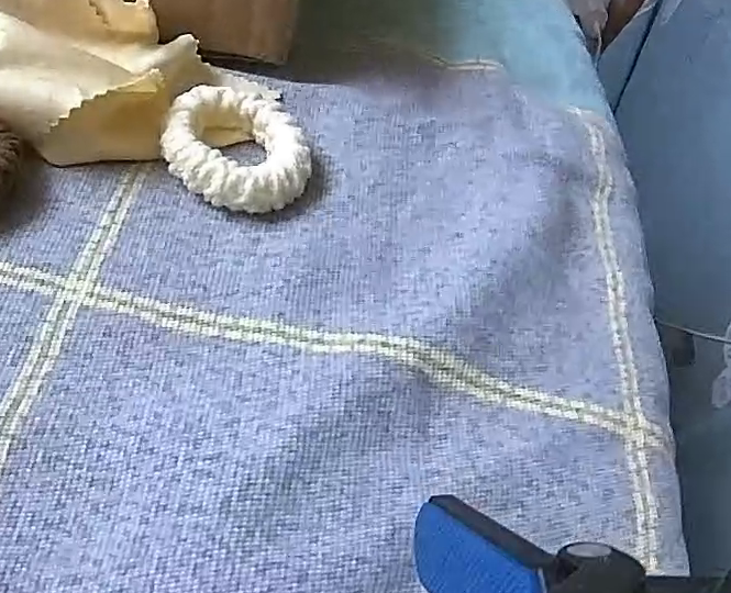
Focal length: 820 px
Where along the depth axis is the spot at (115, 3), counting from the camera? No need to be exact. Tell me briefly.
From the lens, the spot at (115, 3) is about 0.23 m away.
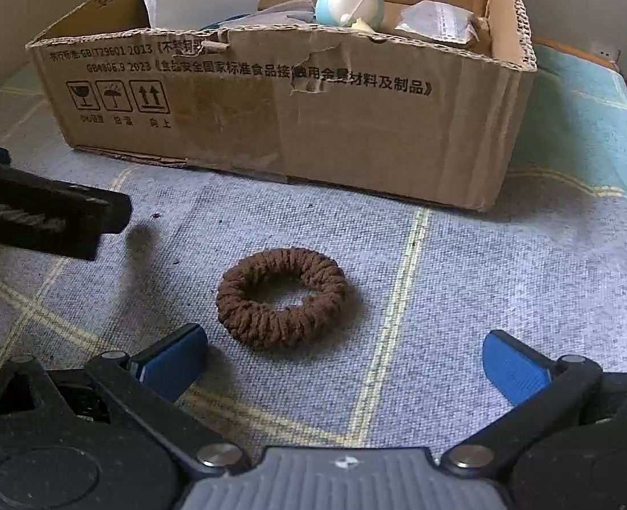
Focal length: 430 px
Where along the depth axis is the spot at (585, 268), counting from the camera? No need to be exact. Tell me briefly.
From the lens, the spot at (585, 268) is about 0.16 m away.
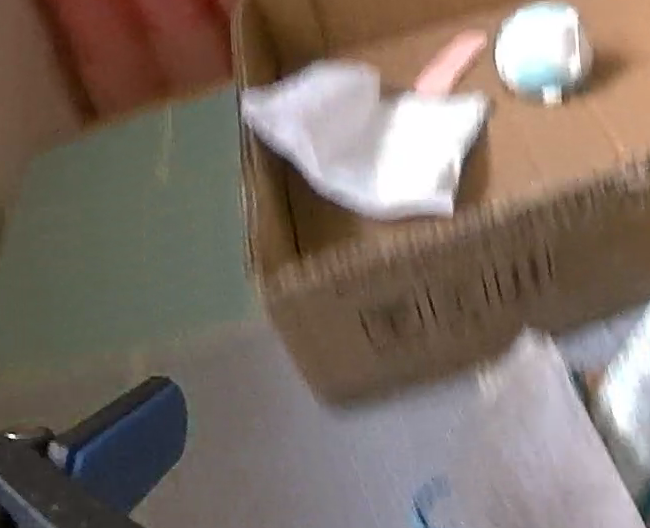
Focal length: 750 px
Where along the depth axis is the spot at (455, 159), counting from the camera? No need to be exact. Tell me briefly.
From the lens, the spot at (455, 159) is about 0.32 m away.
